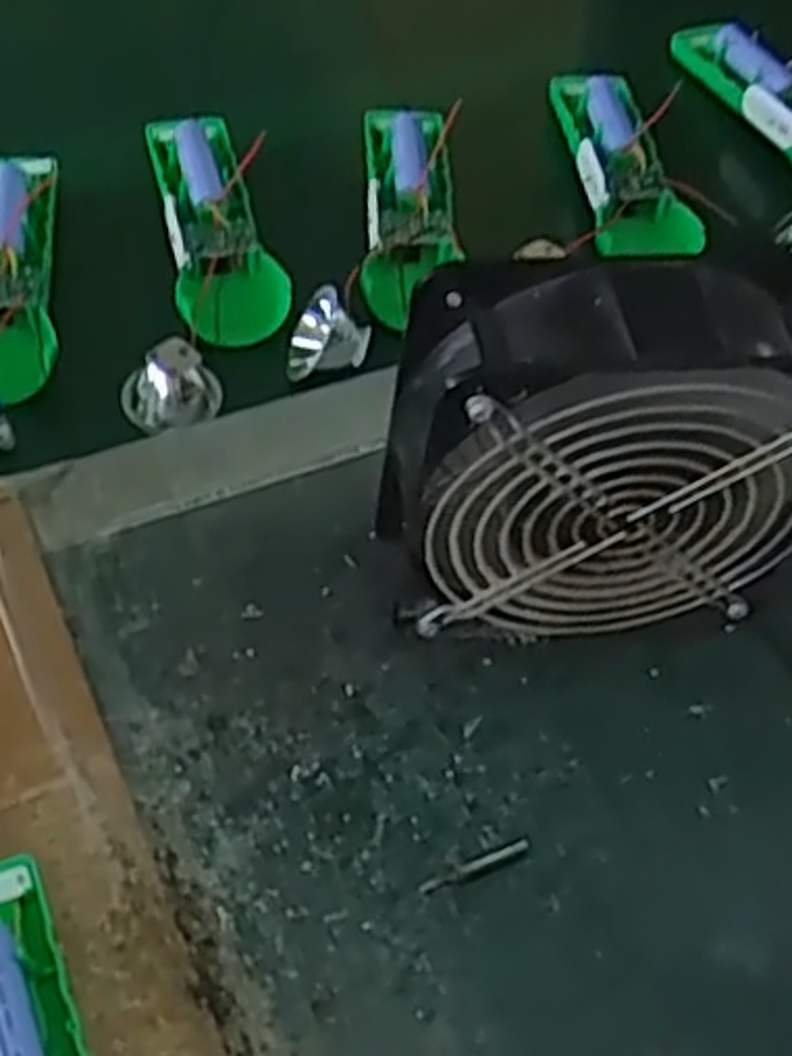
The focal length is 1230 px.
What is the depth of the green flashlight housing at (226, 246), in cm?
56.5
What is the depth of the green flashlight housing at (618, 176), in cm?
58.9
